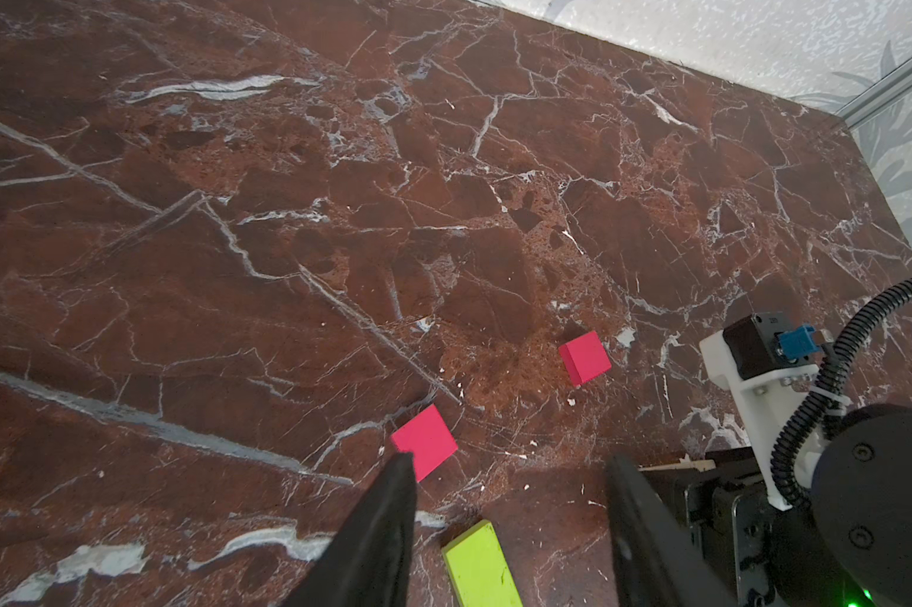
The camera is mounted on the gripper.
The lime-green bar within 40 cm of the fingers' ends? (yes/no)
Yes.
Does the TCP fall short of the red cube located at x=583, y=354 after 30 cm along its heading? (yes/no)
No.
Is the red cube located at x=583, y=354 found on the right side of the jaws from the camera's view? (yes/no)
Yes.
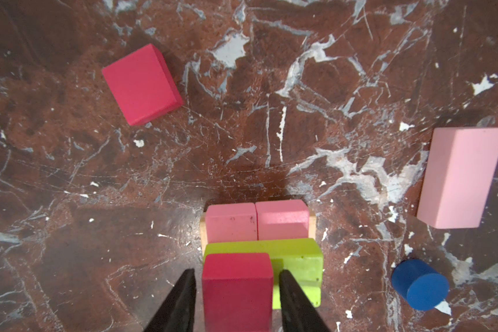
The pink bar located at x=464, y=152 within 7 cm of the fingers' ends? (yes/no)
No.
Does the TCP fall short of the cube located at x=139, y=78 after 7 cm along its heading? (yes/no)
No.
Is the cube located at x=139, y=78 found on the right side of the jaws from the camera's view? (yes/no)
No.
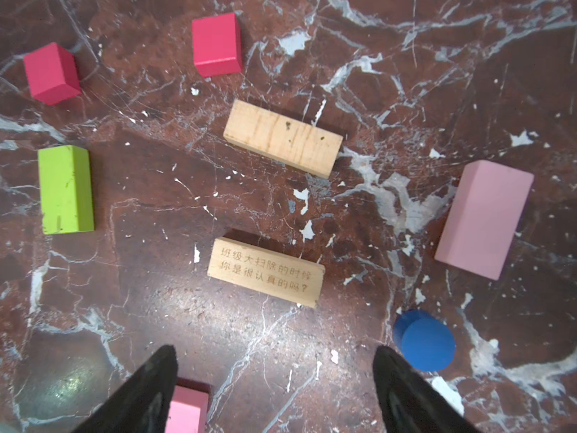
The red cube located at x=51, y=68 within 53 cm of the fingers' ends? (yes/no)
Yes.
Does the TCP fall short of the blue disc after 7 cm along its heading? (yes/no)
No.
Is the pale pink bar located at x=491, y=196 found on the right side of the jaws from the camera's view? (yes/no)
Yes.
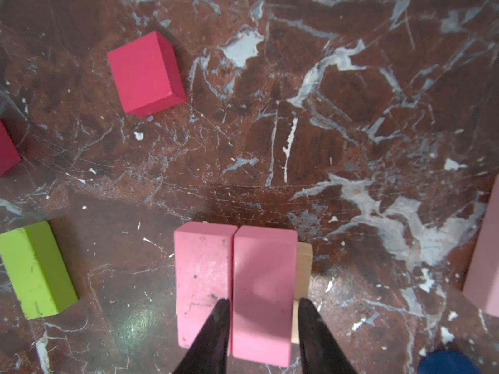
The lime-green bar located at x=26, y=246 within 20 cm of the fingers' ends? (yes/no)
Yes.
